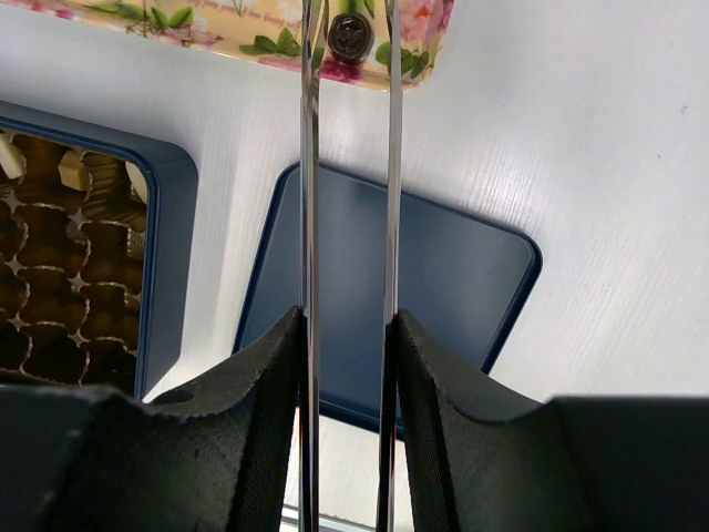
Give the straight-line distance between the floral tray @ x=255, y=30 and the tool tip. In centimetres, please. Just the number. -> 20.3
